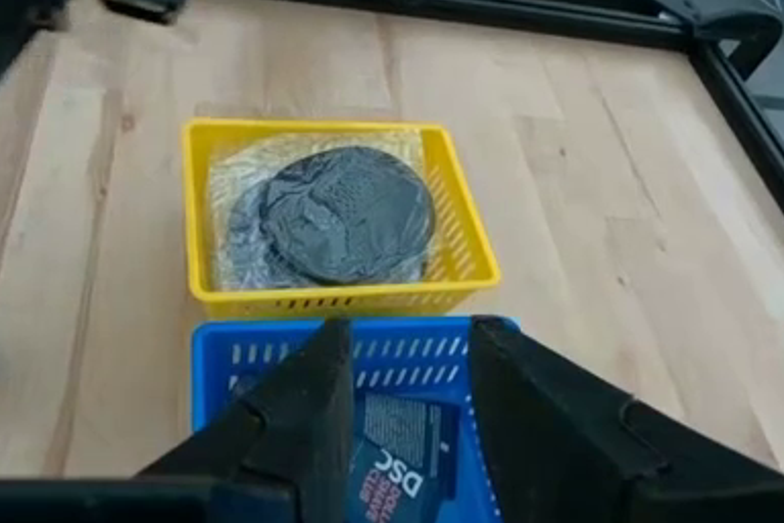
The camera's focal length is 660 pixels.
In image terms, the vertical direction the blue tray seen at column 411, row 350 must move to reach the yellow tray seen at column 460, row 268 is up.
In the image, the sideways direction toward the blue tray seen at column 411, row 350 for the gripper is right.
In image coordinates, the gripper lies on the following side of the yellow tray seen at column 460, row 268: left.
